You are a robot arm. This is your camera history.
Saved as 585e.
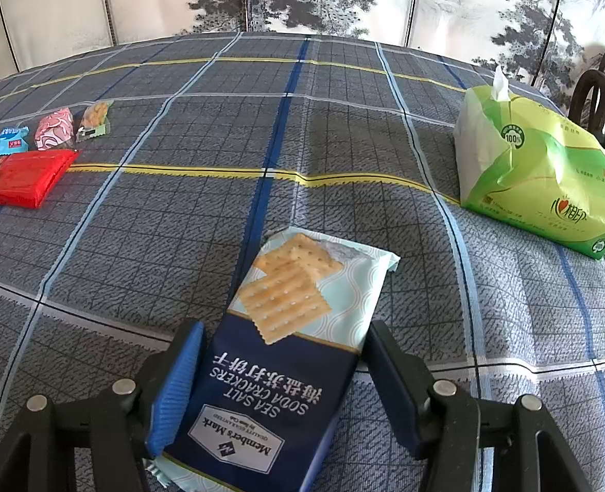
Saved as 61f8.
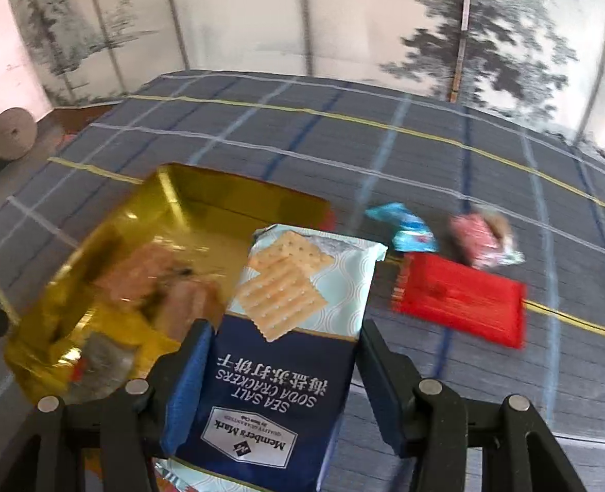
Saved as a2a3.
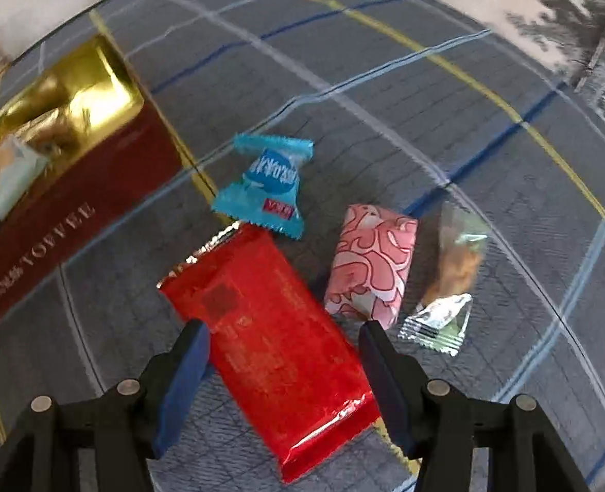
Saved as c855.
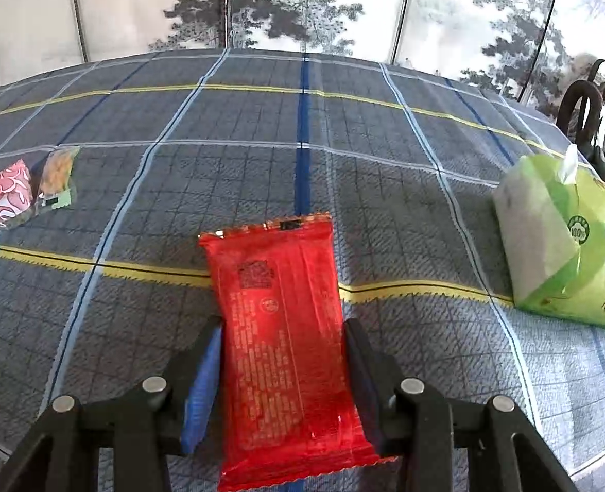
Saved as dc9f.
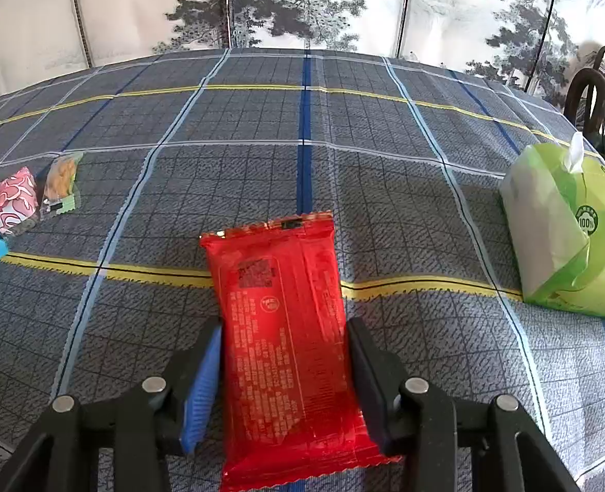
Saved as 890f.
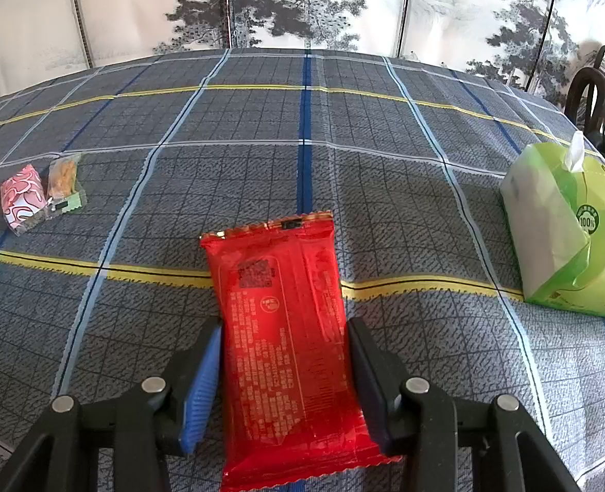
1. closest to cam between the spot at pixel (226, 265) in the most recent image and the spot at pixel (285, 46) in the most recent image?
spot at pixel (226, 265) in the most recent image
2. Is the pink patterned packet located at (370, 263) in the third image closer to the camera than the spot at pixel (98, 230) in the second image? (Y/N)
Y
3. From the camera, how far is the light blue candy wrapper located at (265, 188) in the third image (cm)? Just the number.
15
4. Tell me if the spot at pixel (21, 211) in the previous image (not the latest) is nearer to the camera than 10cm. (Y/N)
N
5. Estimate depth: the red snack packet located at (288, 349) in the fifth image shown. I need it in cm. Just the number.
11
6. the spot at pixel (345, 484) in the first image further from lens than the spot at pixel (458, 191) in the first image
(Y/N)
N
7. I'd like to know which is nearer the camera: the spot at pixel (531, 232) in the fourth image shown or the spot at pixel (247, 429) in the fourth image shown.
spot at pixel (247, 429) in the fourth image shown
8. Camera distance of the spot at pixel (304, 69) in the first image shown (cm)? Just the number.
30
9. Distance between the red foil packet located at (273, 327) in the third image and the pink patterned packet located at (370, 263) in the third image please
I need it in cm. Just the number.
5
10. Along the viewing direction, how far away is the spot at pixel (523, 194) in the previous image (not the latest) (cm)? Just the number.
16
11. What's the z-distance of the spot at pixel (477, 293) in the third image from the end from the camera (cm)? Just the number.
15
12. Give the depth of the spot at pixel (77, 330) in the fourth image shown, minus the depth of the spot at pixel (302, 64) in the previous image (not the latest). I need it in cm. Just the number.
-21
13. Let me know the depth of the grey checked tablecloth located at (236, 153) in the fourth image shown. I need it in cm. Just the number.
20
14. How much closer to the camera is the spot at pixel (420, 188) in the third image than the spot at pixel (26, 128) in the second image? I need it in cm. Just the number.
160
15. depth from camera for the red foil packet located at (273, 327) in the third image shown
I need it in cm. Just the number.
13
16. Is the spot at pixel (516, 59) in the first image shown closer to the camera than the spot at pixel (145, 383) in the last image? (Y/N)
N
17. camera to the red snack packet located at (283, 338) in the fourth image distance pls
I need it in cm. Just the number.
11
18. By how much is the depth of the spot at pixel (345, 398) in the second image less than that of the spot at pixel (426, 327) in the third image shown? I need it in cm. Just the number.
3
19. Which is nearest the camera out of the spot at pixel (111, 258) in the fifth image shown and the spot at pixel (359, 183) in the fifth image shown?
spot at pixel (111, 258) in the fifth image shown
